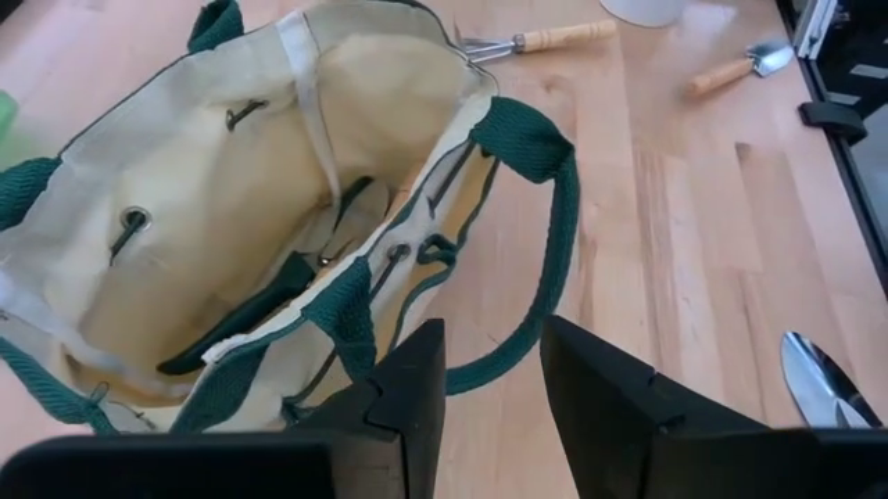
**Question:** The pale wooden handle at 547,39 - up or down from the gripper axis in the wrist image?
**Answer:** Up, in its own frame.

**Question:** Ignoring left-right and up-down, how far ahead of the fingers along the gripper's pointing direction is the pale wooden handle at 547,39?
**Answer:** 35.9 cm along the approach axis.

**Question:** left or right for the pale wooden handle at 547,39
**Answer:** Confirmed: right.

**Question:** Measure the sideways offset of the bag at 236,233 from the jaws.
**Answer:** Just about 11.8 cm to the left.

